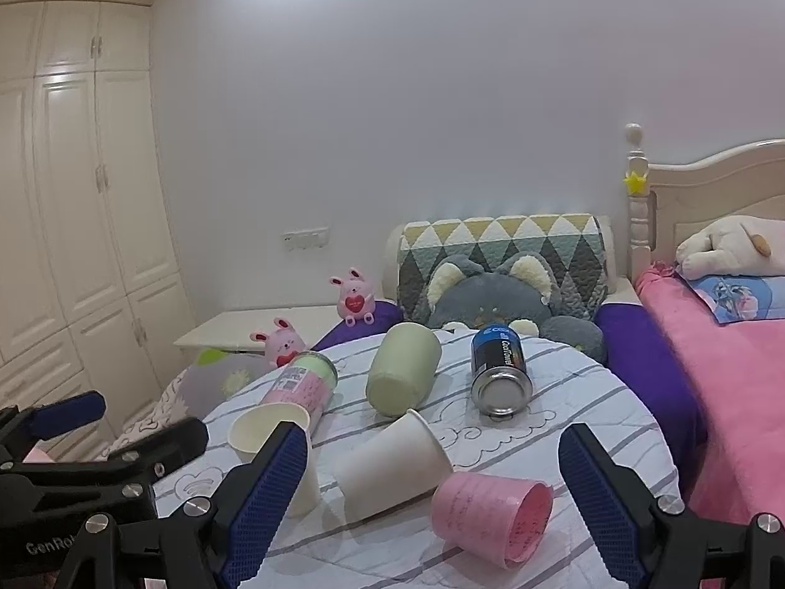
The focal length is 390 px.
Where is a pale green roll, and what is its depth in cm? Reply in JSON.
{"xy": [401, 377], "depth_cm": 40.7}
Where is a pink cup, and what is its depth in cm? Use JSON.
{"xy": [495, 518], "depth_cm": 21.7}
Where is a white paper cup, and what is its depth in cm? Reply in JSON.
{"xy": [248, 433], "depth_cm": 30.1}
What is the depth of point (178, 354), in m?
1.807
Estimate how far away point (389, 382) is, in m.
0.408
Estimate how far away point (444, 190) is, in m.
1.281
